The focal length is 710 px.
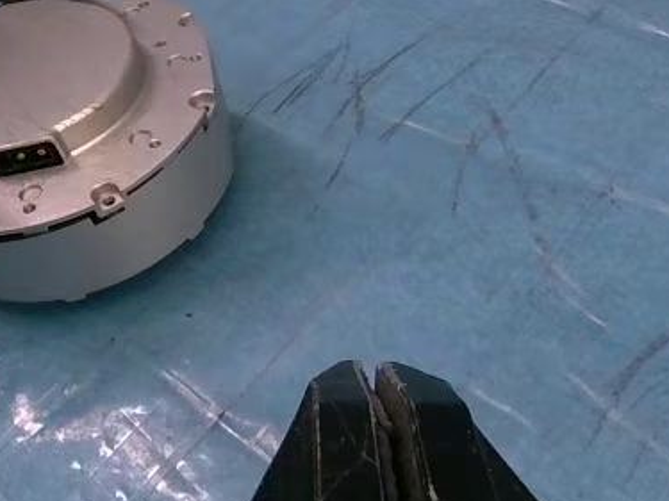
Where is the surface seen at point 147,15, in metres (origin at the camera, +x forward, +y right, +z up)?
(0.189, -0.050, 0.062)

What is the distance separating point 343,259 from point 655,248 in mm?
75

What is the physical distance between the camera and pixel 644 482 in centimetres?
14.0

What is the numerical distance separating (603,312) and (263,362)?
80 mm

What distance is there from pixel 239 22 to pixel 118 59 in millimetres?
96

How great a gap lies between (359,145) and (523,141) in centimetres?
4.6

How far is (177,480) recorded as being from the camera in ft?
0.497

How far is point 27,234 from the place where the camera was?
154 millimetres

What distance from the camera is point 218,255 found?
0.191m

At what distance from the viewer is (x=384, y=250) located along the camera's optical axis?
184 mm

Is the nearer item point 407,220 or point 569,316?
point 569,316

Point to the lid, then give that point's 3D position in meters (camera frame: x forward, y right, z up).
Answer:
(49, 79), at (0.168, -0.068, 0.041)

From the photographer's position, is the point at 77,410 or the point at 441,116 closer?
the point at 77,410

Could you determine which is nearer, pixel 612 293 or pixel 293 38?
pixel 612 293

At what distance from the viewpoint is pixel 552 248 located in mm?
178

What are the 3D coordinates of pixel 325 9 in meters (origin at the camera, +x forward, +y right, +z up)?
(0.254, -0.004, 0.084)

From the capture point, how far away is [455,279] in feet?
0.577

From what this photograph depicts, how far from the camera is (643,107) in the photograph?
0.204 meters
